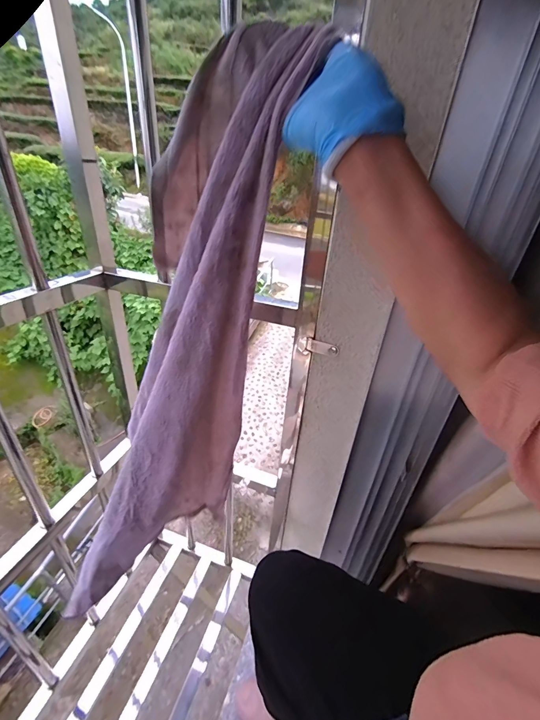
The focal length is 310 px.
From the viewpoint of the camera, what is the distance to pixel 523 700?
16.9cm

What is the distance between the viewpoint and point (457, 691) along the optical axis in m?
0.204

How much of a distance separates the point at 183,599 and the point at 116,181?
1.259 m

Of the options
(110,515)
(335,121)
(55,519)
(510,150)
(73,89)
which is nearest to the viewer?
(335,121)

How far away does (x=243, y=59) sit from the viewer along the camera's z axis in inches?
10.67

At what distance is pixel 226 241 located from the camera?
293 mm

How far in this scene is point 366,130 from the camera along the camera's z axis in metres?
0.220

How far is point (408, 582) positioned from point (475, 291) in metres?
0.650

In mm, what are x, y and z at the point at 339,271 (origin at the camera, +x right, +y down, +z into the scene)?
(89, -114, 405)

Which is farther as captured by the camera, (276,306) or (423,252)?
(276,306)

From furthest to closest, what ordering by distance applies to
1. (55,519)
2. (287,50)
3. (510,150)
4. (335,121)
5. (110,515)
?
(55,519) → (110,515) → (510,150) → (287,50) → (335,121)

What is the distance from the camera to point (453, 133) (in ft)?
0.993

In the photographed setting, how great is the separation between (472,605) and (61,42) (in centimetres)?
111.0

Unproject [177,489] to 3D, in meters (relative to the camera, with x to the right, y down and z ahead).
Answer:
(-0.112, 0.158, 0.383)

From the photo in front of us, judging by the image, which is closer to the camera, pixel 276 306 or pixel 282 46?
pixel 282 46

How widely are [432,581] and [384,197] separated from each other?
73.7cm

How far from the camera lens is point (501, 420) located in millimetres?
241

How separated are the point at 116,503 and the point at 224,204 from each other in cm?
34.6

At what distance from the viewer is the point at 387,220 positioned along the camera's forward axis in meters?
0.251

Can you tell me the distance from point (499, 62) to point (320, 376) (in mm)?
377

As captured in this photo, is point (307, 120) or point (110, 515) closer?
point (307, 120)

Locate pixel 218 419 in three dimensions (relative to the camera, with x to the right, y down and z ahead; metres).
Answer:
(-0.062, 0.072, 0.384)

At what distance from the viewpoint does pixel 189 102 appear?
0.300m
